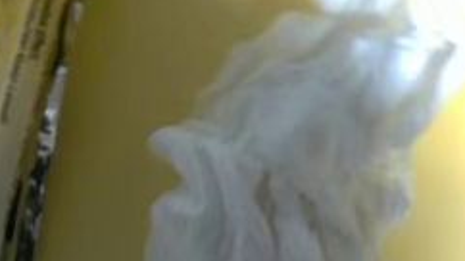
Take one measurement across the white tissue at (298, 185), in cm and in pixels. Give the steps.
Physical span ≈ 4.3 cm
Opposite edges: (150, 142), (403, 216)
Apparent span = √((403 − 150)² + (216 − 142)²) = 264 px
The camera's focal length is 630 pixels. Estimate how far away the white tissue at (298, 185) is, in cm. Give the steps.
Distance from the camera = focal length × physical span ÷ apparent span = 630 × 4.3 ÷ 264 = 10.3 cm
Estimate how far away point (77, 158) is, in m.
0.105
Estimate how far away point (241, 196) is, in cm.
9.6
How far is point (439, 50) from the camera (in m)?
0.100
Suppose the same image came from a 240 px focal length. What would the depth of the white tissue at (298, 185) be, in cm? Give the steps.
Distance from the camera = focal length × physical span ÷ apparent span = 240 × 4.3 ÷ 264 = 3.9 cm
